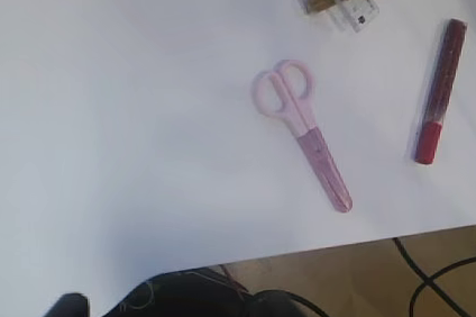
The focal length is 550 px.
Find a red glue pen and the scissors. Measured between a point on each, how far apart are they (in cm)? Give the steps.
Red glue pen: at (445, 77), depth ≈ 46.2 cm
Scissors: at (294, 112), depth ≈ 41.5 cm
Offset across the image ≈ 13.9 cm
Depth offset = 46.2 - 41.5 = 4.7 cm
Distance = √(offset across the image² + depth offset²) = √(13.9² + 4.7²) = 14.7 cm
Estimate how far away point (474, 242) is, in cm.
150.1
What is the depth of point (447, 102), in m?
0.460
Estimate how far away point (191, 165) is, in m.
0.387
